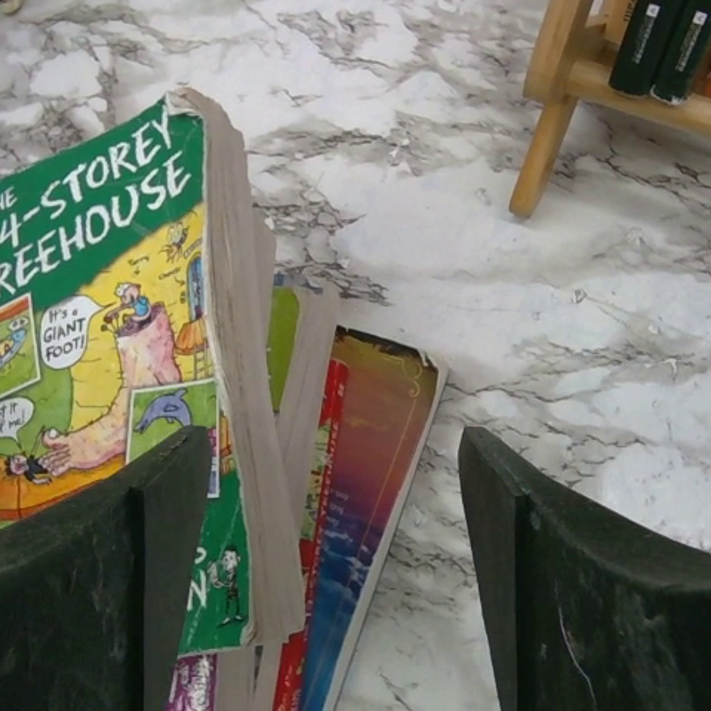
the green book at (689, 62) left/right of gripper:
right
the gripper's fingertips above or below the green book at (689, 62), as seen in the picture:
below
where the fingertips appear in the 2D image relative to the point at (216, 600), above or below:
above
